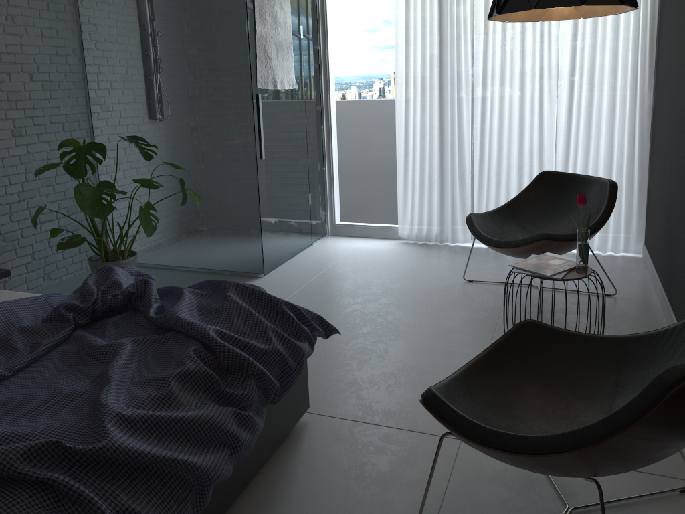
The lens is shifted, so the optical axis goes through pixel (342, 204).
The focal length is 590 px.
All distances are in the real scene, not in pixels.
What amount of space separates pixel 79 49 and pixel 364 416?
3451 millimetres

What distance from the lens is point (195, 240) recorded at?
14.2 feet

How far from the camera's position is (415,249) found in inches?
186

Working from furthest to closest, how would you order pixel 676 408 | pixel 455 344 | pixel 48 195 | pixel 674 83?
pixel 48 195, pixel 674 83, pixel 455 344, pixel 676 408

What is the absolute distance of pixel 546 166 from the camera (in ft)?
14.6

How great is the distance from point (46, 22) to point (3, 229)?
144 centimetres

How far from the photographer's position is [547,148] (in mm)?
4415

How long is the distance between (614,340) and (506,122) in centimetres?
278

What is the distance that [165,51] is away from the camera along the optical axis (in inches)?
161

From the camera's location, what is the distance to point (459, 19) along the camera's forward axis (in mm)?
4418

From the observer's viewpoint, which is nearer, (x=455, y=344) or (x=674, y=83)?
(x=455, y=344)

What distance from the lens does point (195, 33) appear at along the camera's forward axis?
13.1 feet

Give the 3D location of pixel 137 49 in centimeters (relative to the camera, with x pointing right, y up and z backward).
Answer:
(-145, 109, -418)

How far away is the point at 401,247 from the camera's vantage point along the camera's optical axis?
4.78 m

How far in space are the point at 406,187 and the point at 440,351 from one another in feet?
6.86

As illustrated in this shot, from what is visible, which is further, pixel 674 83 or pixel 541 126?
pixel 541 126

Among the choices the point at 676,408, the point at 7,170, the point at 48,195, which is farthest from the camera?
the point at 48,195

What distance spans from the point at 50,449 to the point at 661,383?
4.28ft

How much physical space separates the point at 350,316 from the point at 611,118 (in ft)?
7.74

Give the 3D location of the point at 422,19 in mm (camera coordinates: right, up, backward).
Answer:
(608, 1408, -4496)

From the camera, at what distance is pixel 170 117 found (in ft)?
13.7

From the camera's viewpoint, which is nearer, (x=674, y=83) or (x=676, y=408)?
(x=676, y=408)

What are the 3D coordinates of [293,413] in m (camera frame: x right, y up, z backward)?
(-0.19, -0.80, -2.25)
